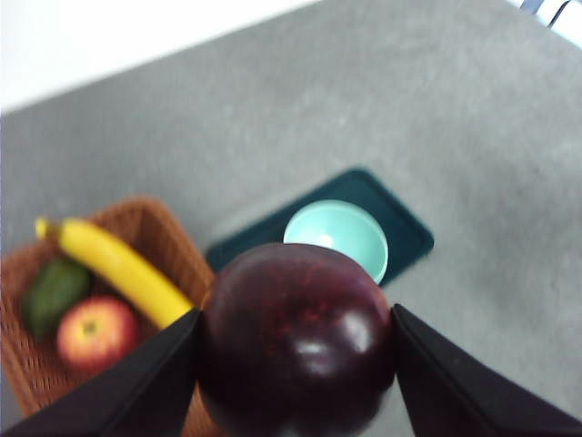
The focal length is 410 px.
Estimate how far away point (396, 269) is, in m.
0.52
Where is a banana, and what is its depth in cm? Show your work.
Position in the image: (123, 268)
Opposite edges: (103, 279), (129, 244)
Apparent span = √((129 - 103)² + (279 - 244)²) = 44 px
Actual span ≈ 4.5 cm
Distance = focal length × actual span / apparent span = 410 × 4.5 / 44 = 41.9 cm
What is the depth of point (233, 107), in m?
0.64
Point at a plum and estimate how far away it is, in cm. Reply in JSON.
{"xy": [296, 341], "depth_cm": 10.0}
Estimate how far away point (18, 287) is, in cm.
41.8
